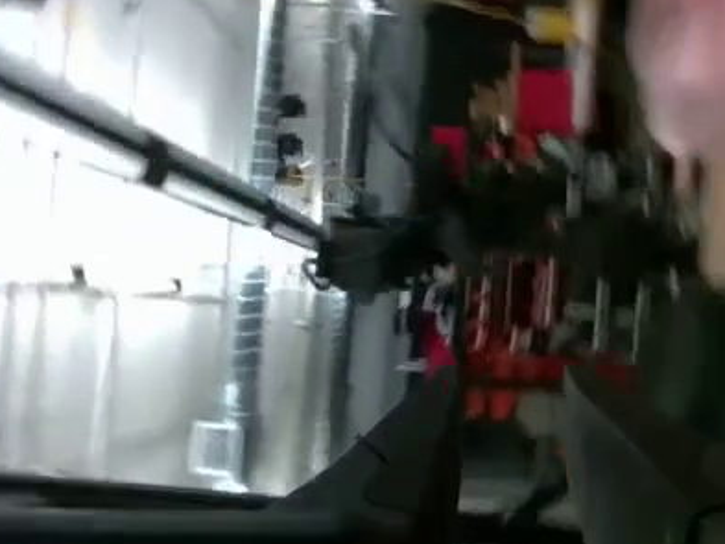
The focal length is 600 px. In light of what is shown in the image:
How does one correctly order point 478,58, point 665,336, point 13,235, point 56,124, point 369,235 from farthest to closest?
1. point 478,58
2. point 13,235
3. point 56,124
4. point 369,235
5. point 665,336

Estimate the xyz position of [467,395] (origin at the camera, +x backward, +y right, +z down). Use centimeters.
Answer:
(-274.7, 49.3, 57.7)

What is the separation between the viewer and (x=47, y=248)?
10.374ft

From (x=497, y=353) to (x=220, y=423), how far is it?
2602 mm

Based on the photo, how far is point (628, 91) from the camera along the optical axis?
98.11 inches

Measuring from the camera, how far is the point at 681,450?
66 millimetres

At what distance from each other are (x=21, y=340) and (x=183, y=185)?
4.213 ft

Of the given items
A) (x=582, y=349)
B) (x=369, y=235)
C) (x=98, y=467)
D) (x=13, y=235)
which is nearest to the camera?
(x=369, y=235)

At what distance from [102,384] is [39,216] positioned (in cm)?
100.1

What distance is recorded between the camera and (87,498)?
809 mm

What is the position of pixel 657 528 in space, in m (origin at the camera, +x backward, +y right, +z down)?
(-0.061, 0.032, 0.028)

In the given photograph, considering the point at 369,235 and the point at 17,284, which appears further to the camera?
the point at 17,284

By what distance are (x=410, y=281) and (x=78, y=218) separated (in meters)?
3.089

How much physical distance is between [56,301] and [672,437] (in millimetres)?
3538

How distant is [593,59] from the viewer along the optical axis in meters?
2.292

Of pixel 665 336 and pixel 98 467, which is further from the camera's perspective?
pixel 98 467

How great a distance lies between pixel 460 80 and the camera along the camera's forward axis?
16.479ft

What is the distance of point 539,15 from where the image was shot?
2582 mm

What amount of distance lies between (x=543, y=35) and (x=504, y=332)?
1329 millimetres

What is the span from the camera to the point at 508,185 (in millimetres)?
552

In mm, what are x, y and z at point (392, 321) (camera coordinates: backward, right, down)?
(-5173, 267, 430)

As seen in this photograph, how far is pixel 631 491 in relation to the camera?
6.8 cm
